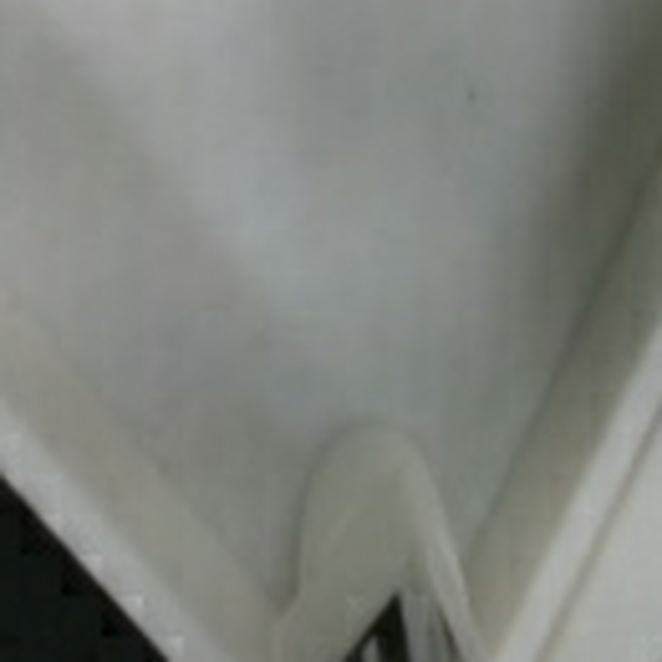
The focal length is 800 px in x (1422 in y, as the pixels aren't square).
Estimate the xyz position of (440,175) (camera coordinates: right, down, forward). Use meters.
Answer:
(0.023, -0.018, 0.167)

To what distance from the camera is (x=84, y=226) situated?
0.166 meters

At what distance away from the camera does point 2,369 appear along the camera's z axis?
0.150 metres

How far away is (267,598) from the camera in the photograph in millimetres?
178

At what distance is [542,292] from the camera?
172 millimetres

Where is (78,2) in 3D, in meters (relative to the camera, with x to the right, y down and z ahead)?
(-0.048, -0.036, 0.159)

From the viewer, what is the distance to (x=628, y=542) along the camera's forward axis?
153mm

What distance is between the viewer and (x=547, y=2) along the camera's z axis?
16.2 centimetres

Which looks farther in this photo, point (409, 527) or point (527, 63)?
point (527, 63)

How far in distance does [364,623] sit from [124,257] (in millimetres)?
69

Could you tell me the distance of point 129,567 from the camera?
0.149 m

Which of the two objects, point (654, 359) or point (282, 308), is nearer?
point (654, 359)

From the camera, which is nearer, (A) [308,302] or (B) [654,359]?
(B) [654,359]

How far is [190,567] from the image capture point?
16.1cm

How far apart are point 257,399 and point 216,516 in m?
0.017

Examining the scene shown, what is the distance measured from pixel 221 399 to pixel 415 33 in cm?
5.9

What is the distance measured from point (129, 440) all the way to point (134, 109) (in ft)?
0.127

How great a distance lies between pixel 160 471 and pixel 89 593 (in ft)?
0.073

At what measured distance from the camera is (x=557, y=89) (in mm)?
165

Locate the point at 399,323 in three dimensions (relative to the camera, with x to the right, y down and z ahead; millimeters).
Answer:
(15, -1, 171)

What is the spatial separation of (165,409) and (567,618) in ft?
0.281
